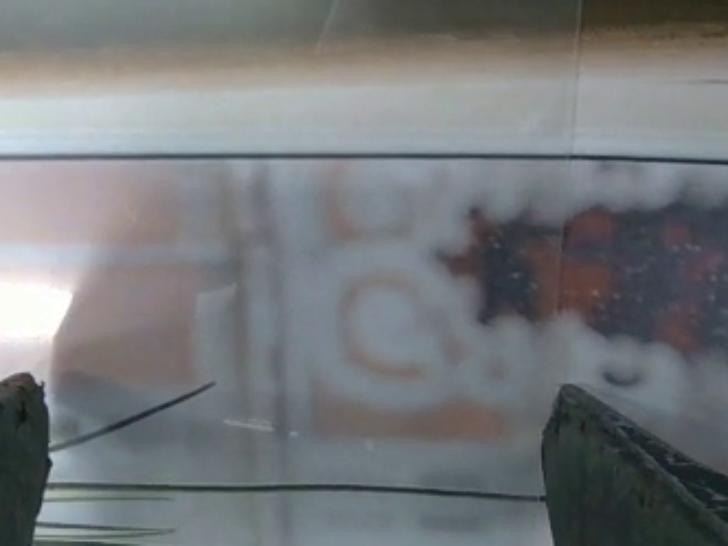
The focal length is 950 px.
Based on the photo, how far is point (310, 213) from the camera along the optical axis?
14.5 cm

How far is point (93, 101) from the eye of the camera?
0.461 feet

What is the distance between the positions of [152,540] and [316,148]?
0.076 meters

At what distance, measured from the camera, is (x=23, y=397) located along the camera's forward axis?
134 millimetres

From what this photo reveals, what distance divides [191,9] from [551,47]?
5.2cm

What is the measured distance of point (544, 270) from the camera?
0.147 meters

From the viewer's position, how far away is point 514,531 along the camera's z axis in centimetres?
16.3

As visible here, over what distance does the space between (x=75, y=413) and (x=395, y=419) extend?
0.054 m

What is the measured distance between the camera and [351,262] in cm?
14.7

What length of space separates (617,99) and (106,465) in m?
0.102

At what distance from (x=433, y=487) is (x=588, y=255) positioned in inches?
1.87

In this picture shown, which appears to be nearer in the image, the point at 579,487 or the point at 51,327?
the point at 579,487

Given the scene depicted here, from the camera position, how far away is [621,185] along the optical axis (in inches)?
5.65

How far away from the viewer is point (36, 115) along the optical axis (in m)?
0.141

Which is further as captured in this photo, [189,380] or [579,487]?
[189,380]

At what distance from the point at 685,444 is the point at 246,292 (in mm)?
76

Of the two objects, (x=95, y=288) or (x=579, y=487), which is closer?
(x=579, y=487)

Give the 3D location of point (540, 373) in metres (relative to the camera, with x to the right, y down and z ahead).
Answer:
(0.028, 0.016, 0.153)

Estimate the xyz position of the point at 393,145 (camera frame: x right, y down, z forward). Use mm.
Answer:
(4, -19, 142)

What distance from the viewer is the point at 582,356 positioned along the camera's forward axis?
152 mm

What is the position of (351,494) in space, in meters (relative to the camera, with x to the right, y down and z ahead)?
(-0.002, 0.038, 0.162)
